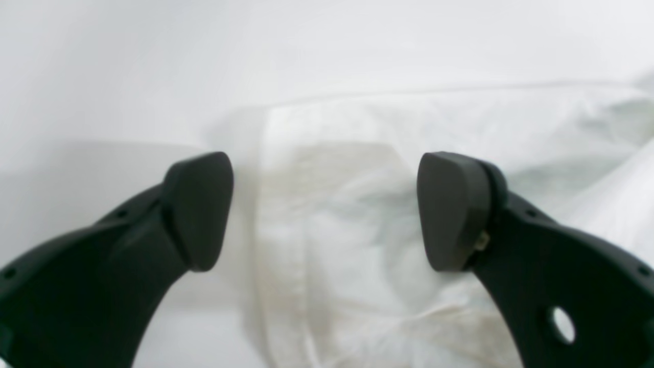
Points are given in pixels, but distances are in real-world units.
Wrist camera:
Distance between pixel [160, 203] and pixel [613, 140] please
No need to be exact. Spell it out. Eight inches
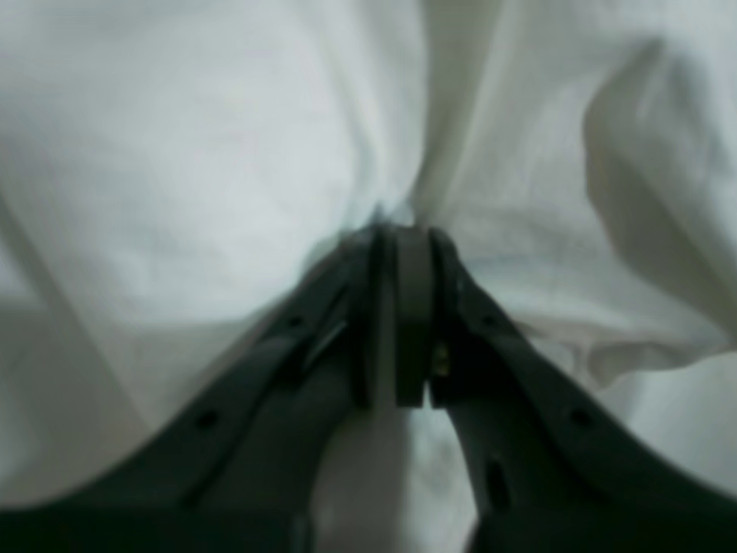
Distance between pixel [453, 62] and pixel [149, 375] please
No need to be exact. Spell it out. Five inches
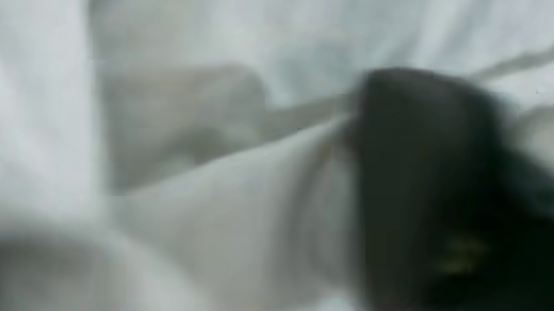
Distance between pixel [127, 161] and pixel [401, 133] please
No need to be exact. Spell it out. Two inches
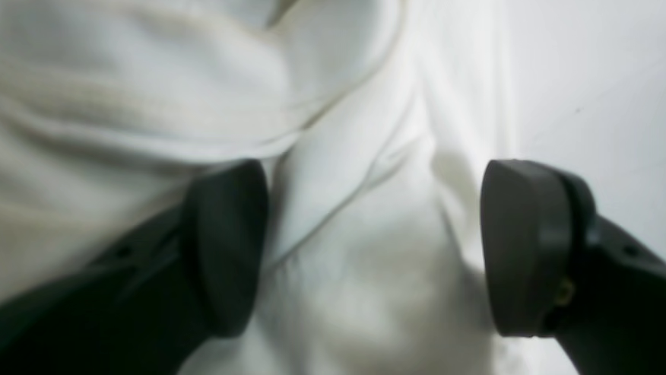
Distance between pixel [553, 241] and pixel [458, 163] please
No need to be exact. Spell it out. Two inches
